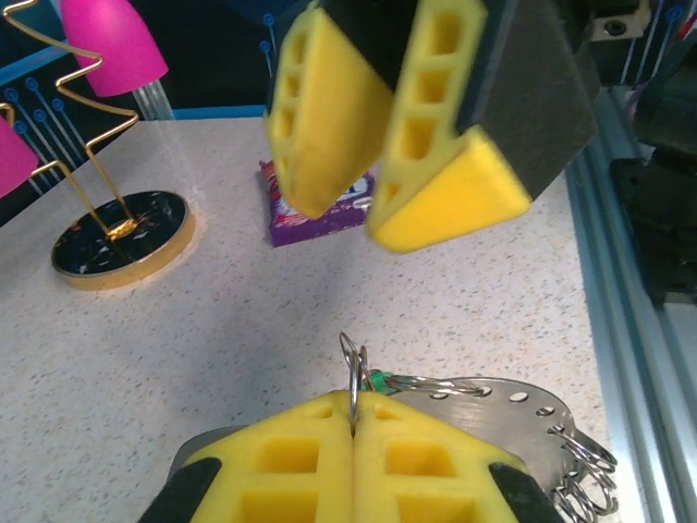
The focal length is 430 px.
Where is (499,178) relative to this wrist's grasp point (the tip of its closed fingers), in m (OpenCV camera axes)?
(0.033, -0.053, 0.002)

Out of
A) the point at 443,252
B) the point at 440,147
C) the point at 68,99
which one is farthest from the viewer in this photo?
the point at 68,99

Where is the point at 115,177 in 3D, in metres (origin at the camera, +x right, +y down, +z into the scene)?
(-0.344, -0.124, 0.623)

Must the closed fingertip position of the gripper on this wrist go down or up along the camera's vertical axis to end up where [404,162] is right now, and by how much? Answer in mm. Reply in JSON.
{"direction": "up", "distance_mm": 57}

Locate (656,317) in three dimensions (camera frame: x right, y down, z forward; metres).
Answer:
(0.232, 0.043, 0.316)

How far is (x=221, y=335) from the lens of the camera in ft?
1.208

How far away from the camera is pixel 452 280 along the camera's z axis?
37.4 cm

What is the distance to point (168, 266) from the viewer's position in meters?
0.448

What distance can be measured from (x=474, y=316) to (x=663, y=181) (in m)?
0.192

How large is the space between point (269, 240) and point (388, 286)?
149mm

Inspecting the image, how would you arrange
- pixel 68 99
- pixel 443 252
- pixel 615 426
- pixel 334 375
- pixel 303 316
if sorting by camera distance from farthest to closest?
1. pixel 68 99
2. pixel 443 252
3. pixel 303 316
4. pixel 334 375
5. pixel 615 426

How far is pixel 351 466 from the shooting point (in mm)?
64

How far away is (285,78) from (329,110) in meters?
0.019

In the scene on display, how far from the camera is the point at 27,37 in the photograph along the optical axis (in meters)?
0.594

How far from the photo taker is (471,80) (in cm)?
8.6

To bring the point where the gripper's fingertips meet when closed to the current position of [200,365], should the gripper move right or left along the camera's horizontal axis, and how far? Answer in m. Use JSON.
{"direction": "left", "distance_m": 0.122}

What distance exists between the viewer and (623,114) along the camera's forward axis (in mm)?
536

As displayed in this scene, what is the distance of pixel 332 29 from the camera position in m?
0.133

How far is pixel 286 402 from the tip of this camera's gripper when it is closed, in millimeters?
233

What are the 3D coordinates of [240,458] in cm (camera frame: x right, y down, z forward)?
(-1.7, 3.1, 6.5)

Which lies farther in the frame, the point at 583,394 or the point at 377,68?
the point at 583,394

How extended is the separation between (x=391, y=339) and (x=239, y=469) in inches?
11.08

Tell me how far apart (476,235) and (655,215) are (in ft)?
0.492

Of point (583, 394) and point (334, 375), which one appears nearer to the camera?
point (583, 394)

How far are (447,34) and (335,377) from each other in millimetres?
265

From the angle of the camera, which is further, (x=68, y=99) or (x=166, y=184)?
(x=68, y=99)

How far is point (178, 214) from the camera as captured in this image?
0.484 meters
